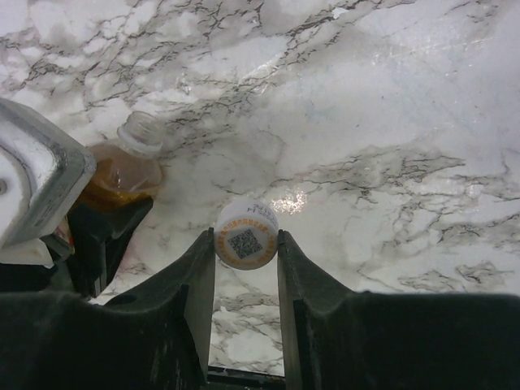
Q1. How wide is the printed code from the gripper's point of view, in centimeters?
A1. 1.1 cm

